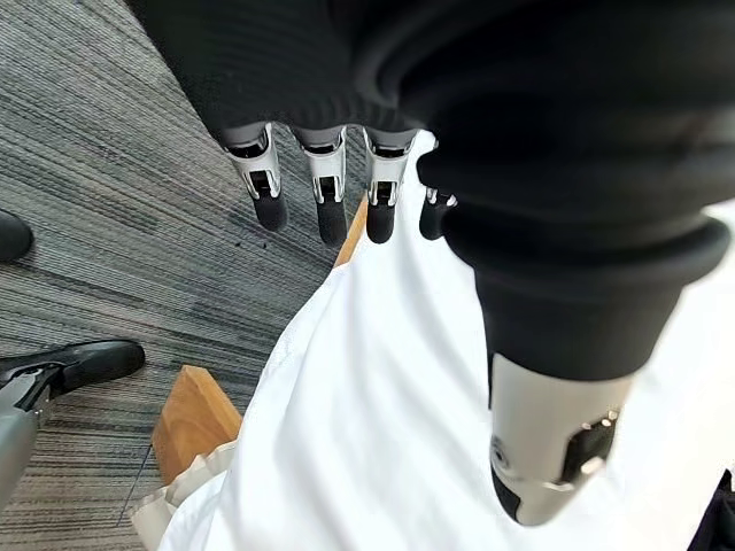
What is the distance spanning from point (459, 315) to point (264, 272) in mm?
510

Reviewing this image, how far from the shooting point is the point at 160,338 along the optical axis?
2.028 ft

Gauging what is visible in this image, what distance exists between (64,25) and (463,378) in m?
0.654

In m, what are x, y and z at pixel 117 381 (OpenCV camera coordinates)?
(-0.422, 0.140, 0.596)

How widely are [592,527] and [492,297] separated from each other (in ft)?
0.675

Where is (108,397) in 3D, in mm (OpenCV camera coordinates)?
(-433, 165, 590)

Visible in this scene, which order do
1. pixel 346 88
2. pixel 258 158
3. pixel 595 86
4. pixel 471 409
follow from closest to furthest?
pixel 595 86 → pixel 346 88 → pixel 258 158 → pixel 471 409

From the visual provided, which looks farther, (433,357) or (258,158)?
(433,357)

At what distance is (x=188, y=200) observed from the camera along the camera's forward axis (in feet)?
1.919

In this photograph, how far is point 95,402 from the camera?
582mm

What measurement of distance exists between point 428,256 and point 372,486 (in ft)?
0.600

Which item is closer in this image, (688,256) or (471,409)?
(688,256)

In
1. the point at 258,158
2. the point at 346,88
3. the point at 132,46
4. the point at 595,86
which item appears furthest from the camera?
the point at 132,46

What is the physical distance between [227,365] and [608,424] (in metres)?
0.707

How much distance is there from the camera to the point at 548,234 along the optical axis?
2.64 inches

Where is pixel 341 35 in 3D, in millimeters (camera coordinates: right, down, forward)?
(-6, -45, 63)

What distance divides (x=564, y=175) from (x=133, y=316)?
67.8 centimetres

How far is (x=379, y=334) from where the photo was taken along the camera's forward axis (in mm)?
307

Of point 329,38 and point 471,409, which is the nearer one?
point 329,38

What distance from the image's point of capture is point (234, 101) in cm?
8.2

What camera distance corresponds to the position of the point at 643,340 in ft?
0.253

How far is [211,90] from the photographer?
79 millimetres

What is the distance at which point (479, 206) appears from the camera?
0.073m
